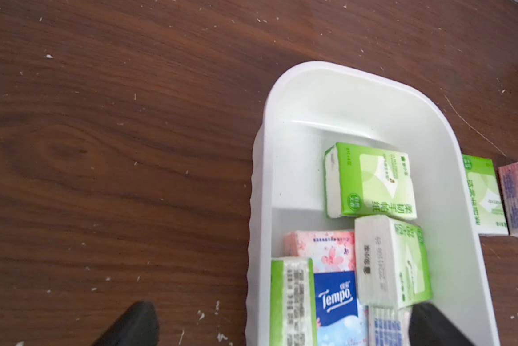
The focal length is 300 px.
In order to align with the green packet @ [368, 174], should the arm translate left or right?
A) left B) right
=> B) right
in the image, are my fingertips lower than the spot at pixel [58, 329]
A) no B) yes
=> A) no
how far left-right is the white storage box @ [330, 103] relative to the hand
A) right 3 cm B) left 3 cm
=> A) right 3 cm
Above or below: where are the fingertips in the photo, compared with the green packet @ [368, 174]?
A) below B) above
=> A) below
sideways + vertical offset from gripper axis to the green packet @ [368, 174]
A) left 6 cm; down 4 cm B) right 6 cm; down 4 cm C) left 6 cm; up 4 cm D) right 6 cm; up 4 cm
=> B) right 6 cm; down 4 cm
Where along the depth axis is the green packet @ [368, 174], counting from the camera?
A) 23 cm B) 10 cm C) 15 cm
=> A) 23 cm
